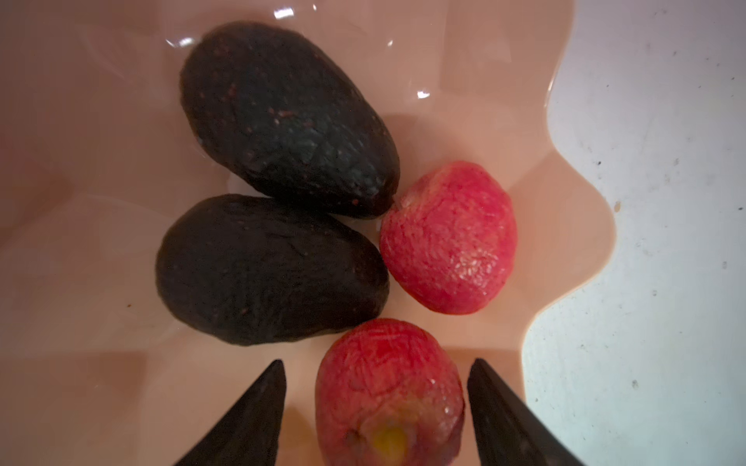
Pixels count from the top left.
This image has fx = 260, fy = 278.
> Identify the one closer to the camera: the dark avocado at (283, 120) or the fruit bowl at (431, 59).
The dark avocado.
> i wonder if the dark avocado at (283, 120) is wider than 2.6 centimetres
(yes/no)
Yes.
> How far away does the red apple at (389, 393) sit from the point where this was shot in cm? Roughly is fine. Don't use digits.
Eight centimetres.
